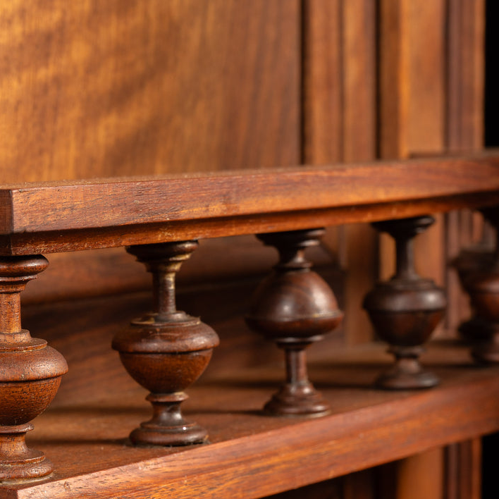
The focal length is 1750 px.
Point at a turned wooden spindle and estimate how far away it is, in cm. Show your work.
Location: (7, 374)
Opposite edges: (5, 258), (9, 481)
Apparent span = sqrt((9 - 5)^2 + (481 - 258)^2) = 223 px
Physical span: about 8.0 cm
Depth = focal length * physical span / apparent span = 1750 * 8.0 / 223 = 62.8 cm
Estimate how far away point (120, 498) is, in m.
0.656
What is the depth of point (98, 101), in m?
0.798
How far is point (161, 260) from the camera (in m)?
0.686
